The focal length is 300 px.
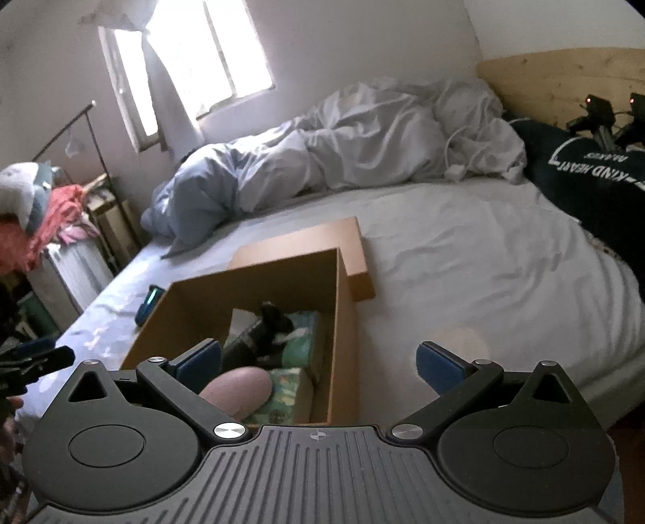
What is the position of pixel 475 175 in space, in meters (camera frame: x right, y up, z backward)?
(0.472, 0.293, -0.808)

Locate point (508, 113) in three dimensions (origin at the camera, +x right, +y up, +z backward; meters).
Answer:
(0.756, 0.634, -0.919)

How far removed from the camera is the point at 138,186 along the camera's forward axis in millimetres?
1508

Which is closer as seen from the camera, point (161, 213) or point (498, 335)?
point (498, 335)

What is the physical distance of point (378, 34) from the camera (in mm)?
1107

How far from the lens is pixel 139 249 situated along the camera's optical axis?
1.520 meters

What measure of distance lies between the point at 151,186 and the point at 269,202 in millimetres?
952

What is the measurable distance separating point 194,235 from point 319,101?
87.3cm

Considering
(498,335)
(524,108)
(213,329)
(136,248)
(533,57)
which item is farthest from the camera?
(136,248)

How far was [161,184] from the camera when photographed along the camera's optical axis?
4.585 feet

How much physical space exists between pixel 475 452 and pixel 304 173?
3.390 feet

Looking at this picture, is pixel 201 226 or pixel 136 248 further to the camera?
pixel 136 248

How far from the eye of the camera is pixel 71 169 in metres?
1.390

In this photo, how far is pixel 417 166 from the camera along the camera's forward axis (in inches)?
33.28

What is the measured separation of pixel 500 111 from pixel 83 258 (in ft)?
6.288

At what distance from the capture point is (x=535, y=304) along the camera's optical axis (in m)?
0.331

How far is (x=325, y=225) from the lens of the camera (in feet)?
2.160

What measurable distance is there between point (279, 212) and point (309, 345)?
0.720 metres

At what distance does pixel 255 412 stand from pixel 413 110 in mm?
1005

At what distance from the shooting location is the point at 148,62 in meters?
1.109

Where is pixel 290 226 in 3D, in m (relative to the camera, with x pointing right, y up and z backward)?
(-0.088, 0.129, -0.867)

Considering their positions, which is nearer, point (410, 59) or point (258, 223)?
point (258, 223)

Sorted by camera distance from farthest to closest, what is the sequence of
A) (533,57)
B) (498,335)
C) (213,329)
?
(533,57)
(213,329)
(498,335)
